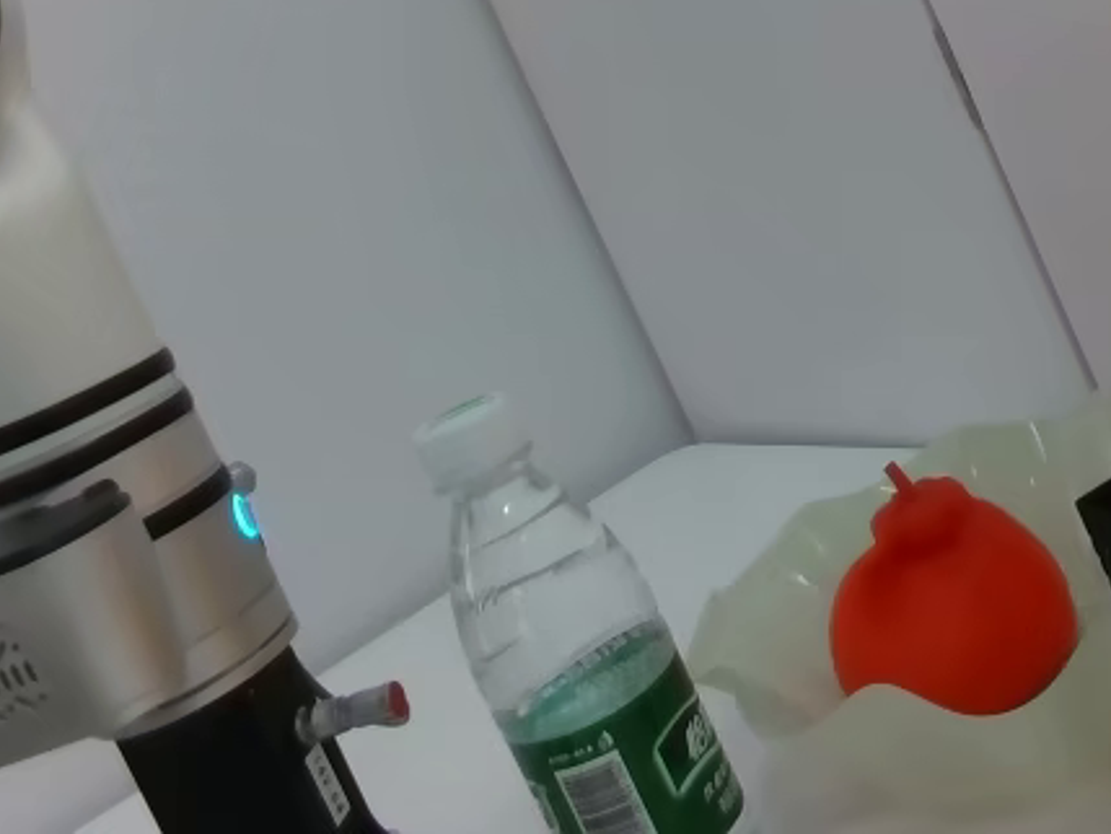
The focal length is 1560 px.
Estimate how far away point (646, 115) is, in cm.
91.3
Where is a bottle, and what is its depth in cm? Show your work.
Position in the image: (581, 669)
Endpoints: (471, 675), (650, 593)
Apparent size = √((650 - 471)² + (675 - 593)²) = 197 px
Physical size ≈ 6.0 cm
Distance from the camera = focal length × physical size / apparent size = 1560 × 6.0 / 197 = 47.5 cm
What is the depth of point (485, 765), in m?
0.690
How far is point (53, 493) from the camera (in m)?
0.391
